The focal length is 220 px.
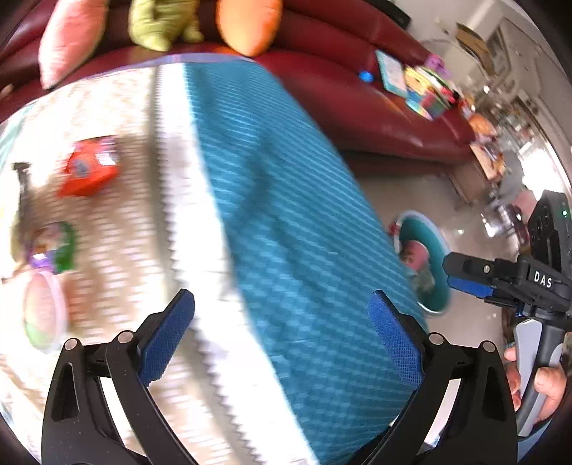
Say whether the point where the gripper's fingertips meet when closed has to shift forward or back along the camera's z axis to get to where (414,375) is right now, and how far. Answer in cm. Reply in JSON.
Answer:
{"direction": "back", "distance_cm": 7.7}

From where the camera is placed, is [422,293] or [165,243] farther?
[422,293]

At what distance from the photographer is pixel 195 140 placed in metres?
0.23

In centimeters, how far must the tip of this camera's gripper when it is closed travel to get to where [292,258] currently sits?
7.0

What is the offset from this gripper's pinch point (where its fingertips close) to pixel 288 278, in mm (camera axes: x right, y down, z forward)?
(7, 6, 59)

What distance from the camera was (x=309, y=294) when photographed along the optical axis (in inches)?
7.44

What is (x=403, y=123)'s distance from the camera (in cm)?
71.8

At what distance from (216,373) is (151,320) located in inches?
3.67

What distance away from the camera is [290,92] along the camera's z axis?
512mm

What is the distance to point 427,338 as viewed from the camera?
61 millimetres

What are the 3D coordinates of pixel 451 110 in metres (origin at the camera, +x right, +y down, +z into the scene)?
(1.262, -0.894, 1.065)

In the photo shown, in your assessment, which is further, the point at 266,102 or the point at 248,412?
the point at 266,102

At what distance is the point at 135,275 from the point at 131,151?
0.14 metres

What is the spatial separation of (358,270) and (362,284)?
15 mm

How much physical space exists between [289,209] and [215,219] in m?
0.07

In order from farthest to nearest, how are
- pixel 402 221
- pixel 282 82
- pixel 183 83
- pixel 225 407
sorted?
1. pixel 282 82
2. pixel 402 221
3. pixel 183 83
4. pixel 225 407

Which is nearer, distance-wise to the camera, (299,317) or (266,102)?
(299,317)

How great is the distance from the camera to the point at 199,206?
0.19 meters

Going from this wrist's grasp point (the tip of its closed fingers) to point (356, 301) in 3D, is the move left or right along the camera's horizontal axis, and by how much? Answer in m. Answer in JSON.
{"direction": "right", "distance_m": 0.076}

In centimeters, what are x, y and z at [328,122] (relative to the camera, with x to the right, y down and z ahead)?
(13.0, -30.0, 54.3)

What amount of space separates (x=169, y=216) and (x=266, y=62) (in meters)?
0.69

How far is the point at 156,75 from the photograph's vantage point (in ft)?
0.88

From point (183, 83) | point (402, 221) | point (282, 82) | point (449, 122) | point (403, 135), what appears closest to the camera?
point (183, 83)

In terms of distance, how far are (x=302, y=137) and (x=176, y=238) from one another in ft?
0.70

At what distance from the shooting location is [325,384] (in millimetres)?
155

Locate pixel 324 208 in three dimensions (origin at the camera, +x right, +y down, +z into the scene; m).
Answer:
(0.049, -0.026, 0.242)

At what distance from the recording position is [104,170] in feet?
0.46
